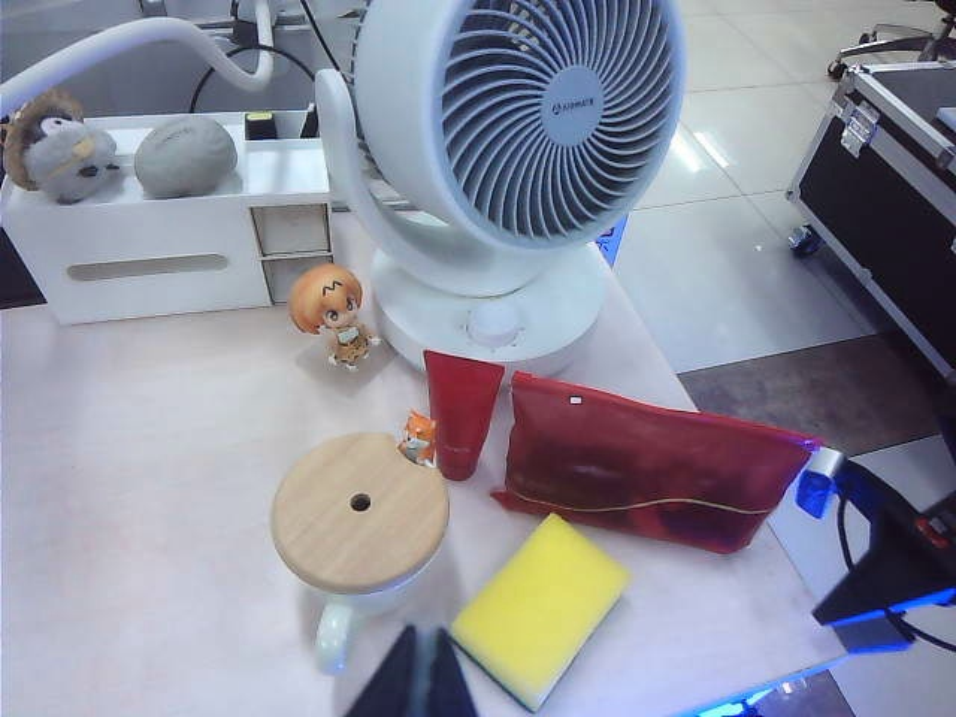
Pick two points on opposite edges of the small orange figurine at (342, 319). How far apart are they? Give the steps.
Real size ≈ 8.0 cm
Edge pixels: (302, 275), (368, 348)
Apparent size = sqrt((368 - 302)^2 + (348 - 275)^2) = 98 px
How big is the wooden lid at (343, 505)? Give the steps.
Real size ≈ 10.1 cm
Edge pixels: (293, 467), (423, 565)
Apparent size = sqrt((423 - 293)^2 + (565 - 467)^2) = 163 px
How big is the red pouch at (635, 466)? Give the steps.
Real size ≈ 18.6 cm
Edge pixels: (510, 439), (780, 498)
Apparent size = sqrt((780 - 510)^2 + (498 - 439)^2) = 276 px
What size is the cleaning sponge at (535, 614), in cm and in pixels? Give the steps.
Real size ≈ 10.6 cm
Edge pixels: (489, 673), (592, 543)
Apparent size = sqrt((592 - 489)^2 + (673 - 543)^2) = 166 px
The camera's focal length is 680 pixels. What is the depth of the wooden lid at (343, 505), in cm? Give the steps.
Distance = focal length * real size / apparent size = 680 * 10.1 / 163 = 42.1 cm
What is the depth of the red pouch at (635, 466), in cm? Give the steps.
Distance = focal length * real size / apparent size = 680 * 18.6 / 276 = 45.8 cm
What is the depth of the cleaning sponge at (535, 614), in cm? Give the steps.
Distance = focal length * real size / apparent size = 680 * 10.6 / 166 = 43.4 cm
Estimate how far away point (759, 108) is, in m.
2.53
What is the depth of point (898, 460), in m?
1.51
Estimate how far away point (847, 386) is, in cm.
165.0
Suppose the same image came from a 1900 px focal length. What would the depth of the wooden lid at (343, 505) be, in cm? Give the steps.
Distance = focal length * real size / apparent size = 1900 * 10.1 / 163 = 117.7 cm
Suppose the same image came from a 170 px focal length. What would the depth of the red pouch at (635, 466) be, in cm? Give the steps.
Distance = focal length * real size / apparent size = 170 * 18.6 / 276 = 11.5 cm
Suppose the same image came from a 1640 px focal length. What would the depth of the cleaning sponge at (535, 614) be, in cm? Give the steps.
Distance = focal length * real size / apparent size = 1640 * 10.6 / 166 = 104.7 cm
